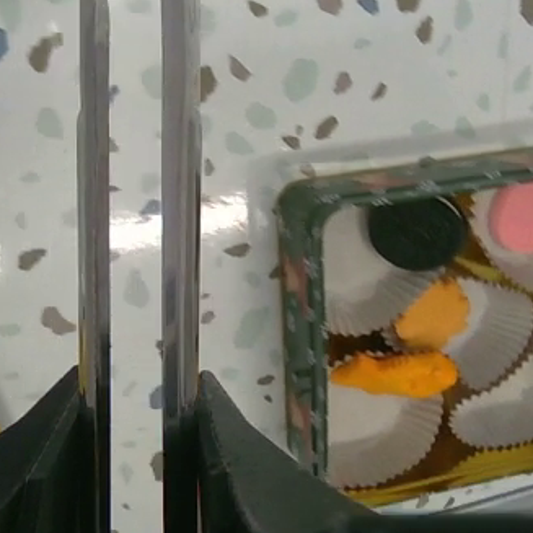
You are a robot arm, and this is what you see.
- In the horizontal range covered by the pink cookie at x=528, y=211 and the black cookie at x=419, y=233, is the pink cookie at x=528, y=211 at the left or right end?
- Right.
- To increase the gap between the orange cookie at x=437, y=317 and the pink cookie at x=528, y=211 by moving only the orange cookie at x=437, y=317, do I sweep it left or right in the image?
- Left.
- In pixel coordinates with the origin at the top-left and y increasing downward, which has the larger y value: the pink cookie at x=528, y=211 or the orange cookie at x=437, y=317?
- The orange cookie.
